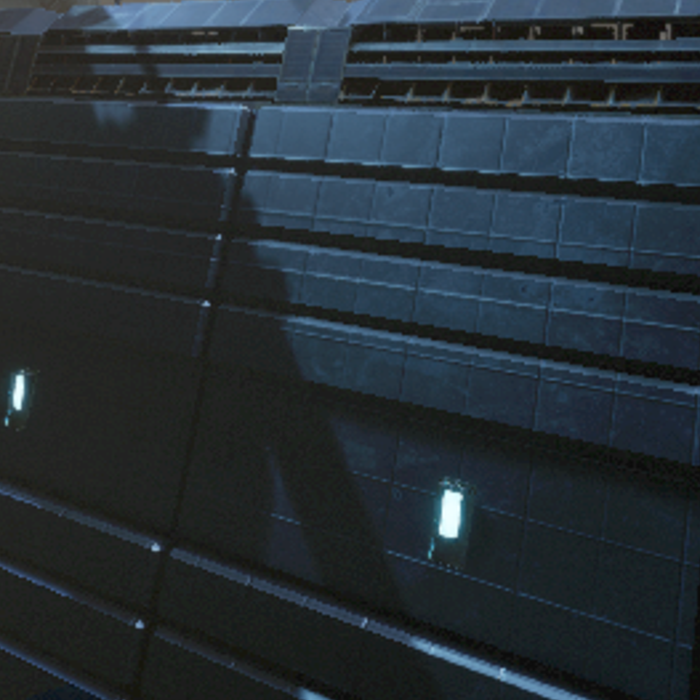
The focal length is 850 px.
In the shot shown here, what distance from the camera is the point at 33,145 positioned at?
13.0 metres

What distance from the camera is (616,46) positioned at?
10274mm

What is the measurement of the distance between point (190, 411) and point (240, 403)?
0.78 m

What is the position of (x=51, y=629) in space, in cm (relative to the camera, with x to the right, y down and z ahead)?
(-408, 364, 1192)

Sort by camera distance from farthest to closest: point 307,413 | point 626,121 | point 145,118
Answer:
point 145,118, point 307,413, point 626,121

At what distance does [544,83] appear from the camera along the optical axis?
10646 millimetres

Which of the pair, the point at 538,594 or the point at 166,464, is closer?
the point at 538,594

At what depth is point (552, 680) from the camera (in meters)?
9.97

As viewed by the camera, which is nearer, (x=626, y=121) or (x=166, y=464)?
(x=626, y=121)

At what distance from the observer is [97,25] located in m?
13.5

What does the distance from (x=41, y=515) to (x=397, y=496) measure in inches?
204

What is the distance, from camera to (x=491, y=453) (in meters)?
10.2

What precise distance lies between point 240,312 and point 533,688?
5.20m

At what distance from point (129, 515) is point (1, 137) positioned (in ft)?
21.3

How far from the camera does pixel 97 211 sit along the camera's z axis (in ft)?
40.8

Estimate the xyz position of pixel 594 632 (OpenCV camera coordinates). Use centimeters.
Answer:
(235, 268, 975)

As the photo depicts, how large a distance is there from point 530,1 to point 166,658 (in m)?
9.58

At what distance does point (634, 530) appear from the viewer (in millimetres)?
9668

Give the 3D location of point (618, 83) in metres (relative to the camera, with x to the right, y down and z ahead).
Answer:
(3.16, -3.24, 10.30)

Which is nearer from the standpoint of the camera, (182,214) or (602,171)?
(602,171)

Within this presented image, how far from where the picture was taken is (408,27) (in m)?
11.4

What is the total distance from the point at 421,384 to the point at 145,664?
198 inches

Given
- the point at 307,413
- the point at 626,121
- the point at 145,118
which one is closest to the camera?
the point at 626,121
